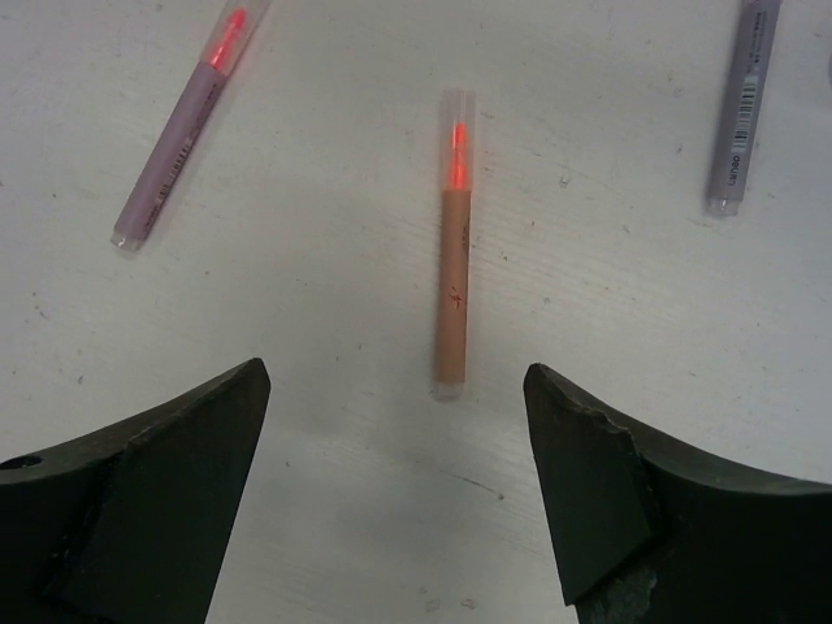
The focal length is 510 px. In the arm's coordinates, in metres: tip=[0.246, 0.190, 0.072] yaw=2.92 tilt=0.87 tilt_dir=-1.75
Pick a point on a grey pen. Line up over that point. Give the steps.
Grey pen: pixel (744, 96)
Spot straight below the gripper: (408, 358)
Gap right in the image ~ 0.128 m
Gap up in the image ~ 0.103 m
Image right, in the arm's axes = (cos(yaw), sin(yaw)) = (cos(2.92), sin(2.92)) = (-0.976, 0.220)
Image up, in the arm's axes = (-sin(yaw), cos(yaw)) = (-0.220, -0.976)
Move = gap right * image right + gap up * image up = 0.128 * (-0.976, 0.220) + 0.103 * (-0.220, -0.976) = (-0.148, -0.072) m
Goal = tip + move = (0.246, 0.190) + (-0.148, -0.072) = (0.098, 0.118) m
Length of the move = sqrt((-0.148)**2 + (-0.072)**2) = 0.165 m
Lined up before moving (within 0.02 m)? 0.165 >= 0.02, so no
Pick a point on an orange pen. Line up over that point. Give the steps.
Orange pen: pixel (458, 129)
Spot straight below the gripper: (408, 358)
Gap right in the image ~ 0.019 m
Gap up in the image ~ 0.091 m
Image right, in the arm's axes = (cos(yaw), sin(yaw)) = (cos(2.92), sin(2.92)) = (-0.976, 0.220)
Image up, in the arm's axes = (-sin(yaw), cos(yaw)) = (-0.220, -0.976)
Move = gap right * image right + gap up * image up = 0.019 * (-0.976, 0.220) + 0.091 * (-0.220, -0.976) = (-0.039, -0.085) m
Goal = tip + move = (0.246, 0.190) + (-0.039, -0.085) = (0.207, 0.105) m
Length of the move = sqrt((-0.039)**2 + (-0.085)**2) = 0.094 m
Lined up before moving (within 0.02 m)? 0.094 >= 0.02, so no
